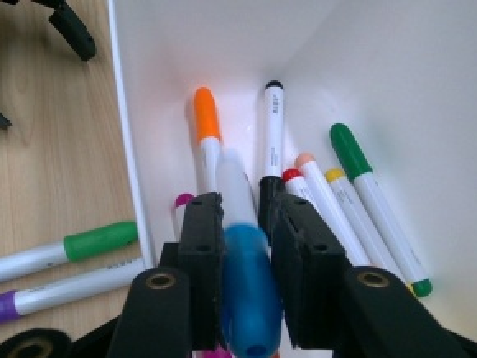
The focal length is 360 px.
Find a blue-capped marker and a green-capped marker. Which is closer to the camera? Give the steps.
Blue-capped marker: at (252, 307), depth ≈ 8.6 cm
Green-capped marker: at (349, 151), depth ≈ 26.1 cm
Comparison: 8.6 < 26.1
Closer to the camera: blue-capped marker
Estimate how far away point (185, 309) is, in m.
0.062
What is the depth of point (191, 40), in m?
0.237
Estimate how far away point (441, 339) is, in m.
0.054
